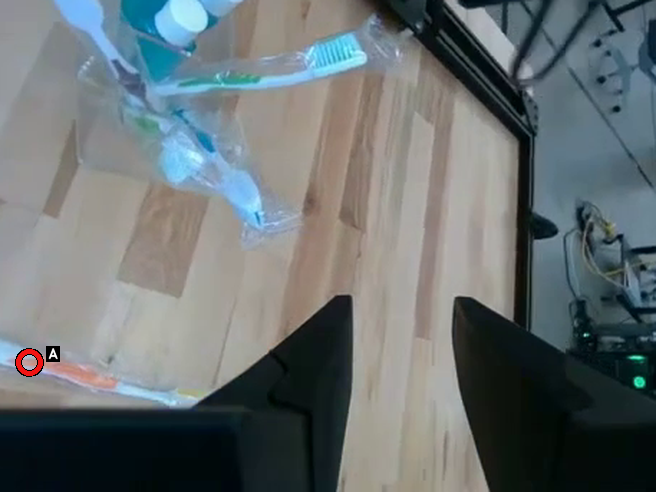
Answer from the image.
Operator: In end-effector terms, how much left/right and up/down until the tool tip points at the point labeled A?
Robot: Move 0.198 meters to the left and 0.104 meters down to align with the point labeled A.
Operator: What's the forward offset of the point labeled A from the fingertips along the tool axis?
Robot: Roughly 0.124 meters ahead of the tips.
